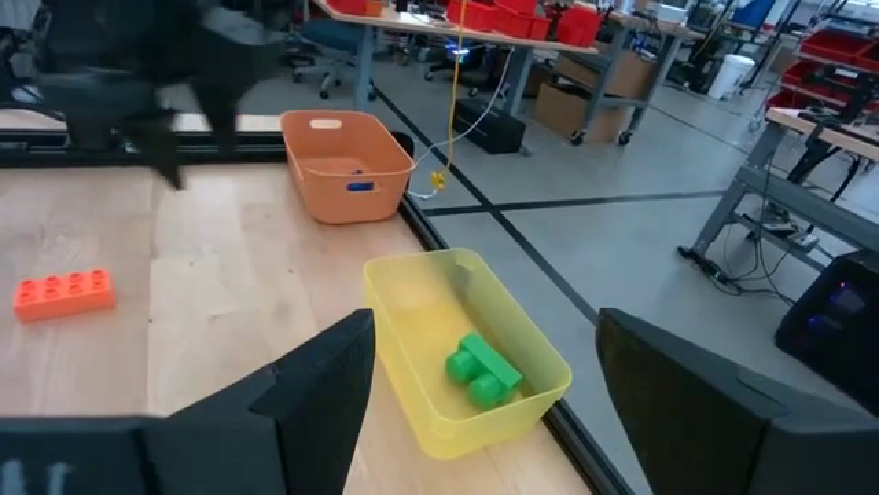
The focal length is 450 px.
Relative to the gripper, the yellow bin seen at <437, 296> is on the left.
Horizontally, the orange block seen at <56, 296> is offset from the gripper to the left.
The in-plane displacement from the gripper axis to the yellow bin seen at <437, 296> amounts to 0.016 m to the left and 0.159 m down.
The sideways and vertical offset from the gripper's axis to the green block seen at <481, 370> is 0.024 m to the right and 0.182 m down.
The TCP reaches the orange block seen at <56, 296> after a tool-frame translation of 0.335 m to the left, 0.110 m down and 0.236 m forward.
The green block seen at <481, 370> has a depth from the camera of 0.394 m.
